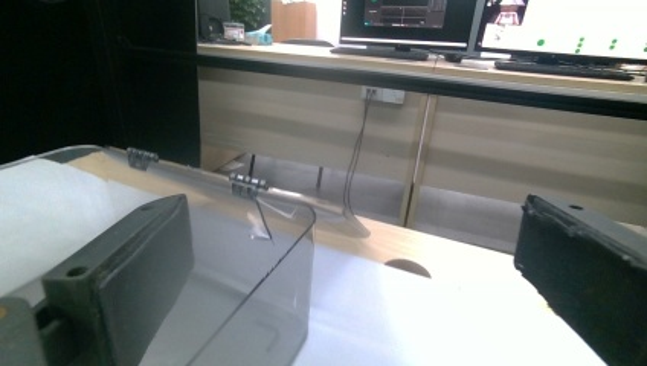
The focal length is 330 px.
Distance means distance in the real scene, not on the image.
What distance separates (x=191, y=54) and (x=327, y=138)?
63.3 centimetres

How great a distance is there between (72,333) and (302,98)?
1445 millimetres

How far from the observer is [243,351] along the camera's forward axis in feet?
0.47

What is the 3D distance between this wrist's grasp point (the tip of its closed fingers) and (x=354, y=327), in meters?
0.16

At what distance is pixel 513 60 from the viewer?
1.40 metres

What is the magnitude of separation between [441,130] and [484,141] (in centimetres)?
16.4

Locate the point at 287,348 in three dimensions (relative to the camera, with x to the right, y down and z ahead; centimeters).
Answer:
(-2.1, 9.9, 19.7)

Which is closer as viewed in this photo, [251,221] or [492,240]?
[251,221]

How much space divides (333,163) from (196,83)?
2.181 ft

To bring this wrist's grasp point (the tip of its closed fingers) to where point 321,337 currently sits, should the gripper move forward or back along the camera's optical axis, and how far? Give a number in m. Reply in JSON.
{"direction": "forward", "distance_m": 0.120}

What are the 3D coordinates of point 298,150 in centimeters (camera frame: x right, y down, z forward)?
(-11.6, -15.2, 156.9)

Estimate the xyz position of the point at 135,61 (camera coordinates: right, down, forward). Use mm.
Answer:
(-719, -462, 1261)

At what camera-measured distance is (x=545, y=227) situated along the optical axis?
3.04 inches

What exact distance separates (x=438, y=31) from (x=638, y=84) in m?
0.74

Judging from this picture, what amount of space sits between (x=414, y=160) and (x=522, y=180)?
1.371 feet

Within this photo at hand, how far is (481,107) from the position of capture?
4.047 feet

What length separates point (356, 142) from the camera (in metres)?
1.44

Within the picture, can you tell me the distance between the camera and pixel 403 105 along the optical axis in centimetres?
131.5

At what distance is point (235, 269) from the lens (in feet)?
0.89

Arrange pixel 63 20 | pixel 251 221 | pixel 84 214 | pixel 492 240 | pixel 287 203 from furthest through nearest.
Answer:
pixel 492 240 > pixel 63 20 > pixel 84 214 > pixel 251 221 > pixel 287 203

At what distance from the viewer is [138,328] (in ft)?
0.21

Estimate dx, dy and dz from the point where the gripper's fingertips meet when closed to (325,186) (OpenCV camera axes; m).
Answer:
(0.008, 0.020, 1.841)

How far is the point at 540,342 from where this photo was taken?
0.24 m

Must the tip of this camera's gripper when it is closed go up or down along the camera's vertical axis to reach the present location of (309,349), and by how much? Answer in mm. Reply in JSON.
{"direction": "down", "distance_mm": 107}

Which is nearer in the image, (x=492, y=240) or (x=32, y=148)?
(x=32, y=148)

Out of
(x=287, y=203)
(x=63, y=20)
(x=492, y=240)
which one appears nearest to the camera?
(x=287, y=203)

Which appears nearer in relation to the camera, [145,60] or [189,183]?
[189,183]
